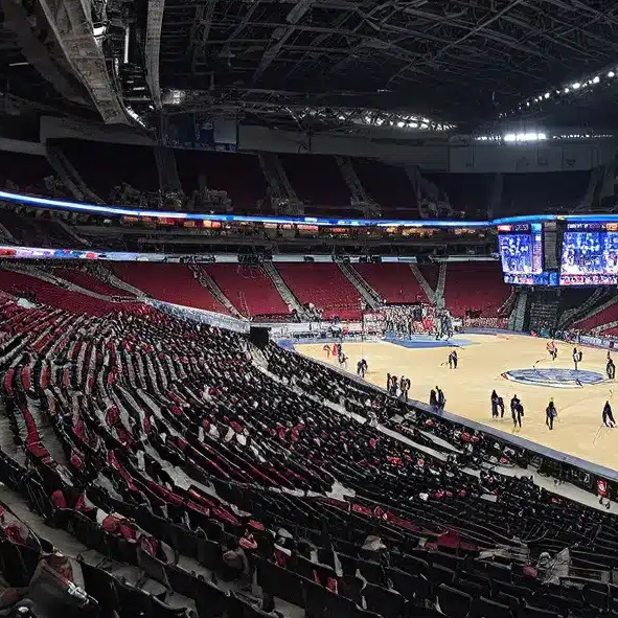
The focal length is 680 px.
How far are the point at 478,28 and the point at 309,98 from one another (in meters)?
16.2

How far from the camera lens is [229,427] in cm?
1783

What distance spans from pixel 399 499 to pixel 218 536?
6.42 meters

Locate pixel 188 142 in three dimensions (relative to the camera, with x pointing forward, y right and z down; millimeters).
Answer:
(63659, -11025, -15516)

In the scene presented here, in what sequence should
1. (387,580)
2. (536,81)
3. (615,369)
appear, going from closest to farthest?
1. (387,580)
2. (615,369)
3. (536,81)

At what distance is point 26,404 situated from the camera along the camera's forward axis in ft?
49.9

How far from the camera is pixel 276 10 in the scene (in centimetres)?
3056

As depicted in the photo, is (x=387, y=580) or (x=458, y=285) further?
(x=458, y=285)

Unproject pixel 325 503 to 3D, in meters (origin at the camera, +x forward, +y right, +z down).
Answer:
(12.91, 0.35, 3.55)

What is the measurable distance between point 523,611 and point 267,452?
9598mm

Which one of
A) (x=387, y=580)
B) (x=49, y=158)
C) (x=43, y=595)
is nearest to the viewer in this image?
(x=43, y=595)

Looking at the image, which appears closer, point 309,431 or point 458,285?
point 309,431

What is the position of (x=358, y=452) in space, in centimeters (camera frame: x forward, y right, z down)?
(1818, 134, 372)

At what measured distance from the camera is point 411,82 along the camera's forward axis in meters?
46.6

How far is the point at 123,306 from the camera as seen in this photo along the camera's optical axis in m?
46.6

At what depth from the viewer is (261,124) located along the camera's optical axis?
218ft

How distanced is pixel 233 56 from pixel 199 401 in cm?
2373

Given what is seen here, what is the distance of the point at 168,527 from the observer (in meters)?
8.59

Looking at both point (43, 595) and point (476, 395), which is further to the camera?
point (476, 395)

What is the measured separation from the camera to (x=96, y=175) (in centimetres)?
6028

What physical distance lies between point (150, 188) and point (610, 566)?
5691 centimetres

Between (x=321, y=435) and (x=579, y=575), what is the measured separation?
9555 millimetres

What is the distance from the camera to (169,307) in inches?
2075
